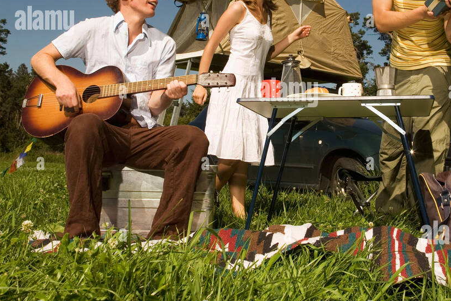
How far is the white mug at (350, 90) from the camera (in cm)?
308.0
